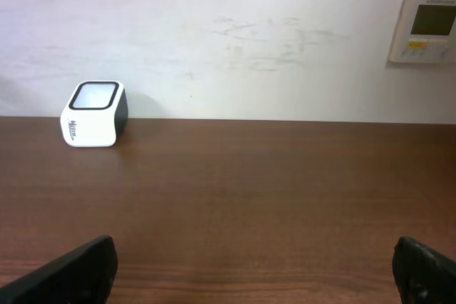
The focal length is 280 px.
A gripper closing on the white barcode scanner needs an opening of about 11.6cm.
